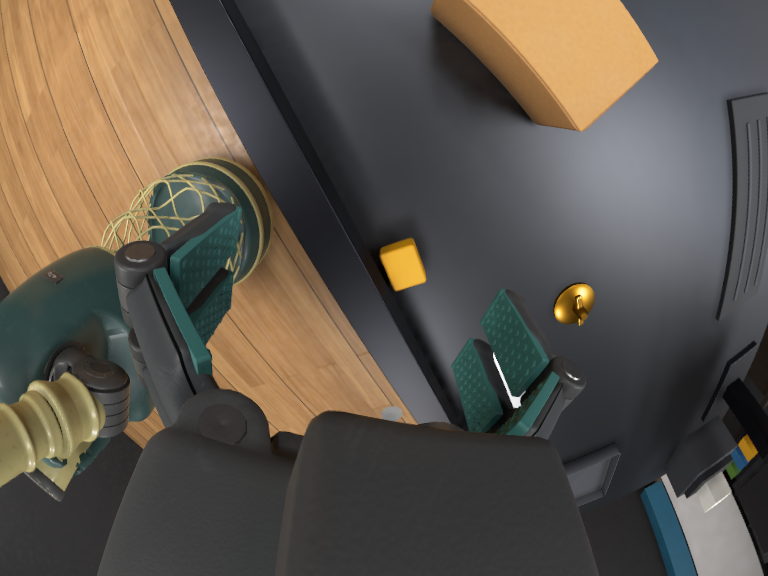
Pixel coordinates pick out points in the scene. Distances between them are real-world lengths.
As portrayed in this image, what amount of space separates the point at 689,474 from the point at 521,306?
128.1cm

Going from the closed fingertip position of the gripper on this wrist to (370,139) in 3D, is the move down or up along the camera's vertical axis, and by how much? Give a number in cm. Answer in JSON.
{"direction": "up", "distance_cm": 15.7}

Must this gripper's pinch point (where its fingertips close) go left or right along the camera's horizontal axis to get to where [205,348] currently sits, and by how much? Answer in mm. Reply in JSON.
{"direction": "left", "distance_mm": 25}

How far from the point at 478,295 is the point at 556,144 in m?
0.209

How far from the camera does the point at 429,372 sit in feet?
1.438

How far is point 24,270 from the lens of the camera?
145.2cm

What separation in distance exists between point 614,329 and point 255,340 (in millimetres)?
1632

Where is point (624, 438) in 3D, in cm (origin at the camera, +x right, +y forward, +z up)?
(63.6, 60.5, -39.8)

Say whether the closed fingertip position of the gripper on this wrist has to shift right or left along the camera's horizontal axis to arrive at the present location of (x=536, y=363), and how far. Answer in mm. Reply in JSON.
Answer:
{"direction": "right", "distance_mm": 63}

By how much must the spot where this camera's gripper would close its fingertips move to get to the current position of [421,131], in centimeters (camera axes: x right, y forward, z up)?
(4.8, 16.1, 16.4)

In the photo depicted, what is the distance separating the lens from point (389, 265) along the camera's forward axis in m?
0.349

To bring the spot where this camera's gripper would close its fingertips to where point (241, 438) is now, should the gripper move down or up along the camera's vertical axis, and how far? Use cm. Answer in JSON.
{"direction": "down", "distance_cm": 1.9}

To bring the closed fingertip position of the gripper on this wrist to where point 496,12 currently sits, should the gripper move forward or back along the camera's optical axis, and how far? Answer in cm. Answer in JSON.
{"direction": "forward", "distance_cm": 2.7}

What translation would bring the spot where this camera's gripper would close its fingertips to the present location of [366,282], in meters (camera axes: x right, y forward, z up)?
(-0.008, 0.202, 0.010)

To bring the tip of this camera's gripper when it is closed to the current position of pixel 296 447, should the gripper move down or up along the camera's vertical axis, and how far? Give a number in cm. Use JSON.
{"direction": "down", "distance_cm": 2.3}

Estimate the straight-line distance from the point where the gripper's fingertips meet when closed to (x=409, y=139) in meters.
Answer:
0.231

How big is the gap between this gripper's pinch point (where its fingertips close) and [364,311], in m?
0.223

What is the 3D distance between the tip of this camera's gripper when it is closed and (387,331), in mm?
240

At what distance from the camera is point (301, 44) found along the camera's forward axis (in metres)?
0.250

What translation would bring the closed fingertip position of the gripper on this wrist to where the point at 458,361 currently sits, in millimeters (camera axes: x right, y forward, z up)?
(47, 17, -32)
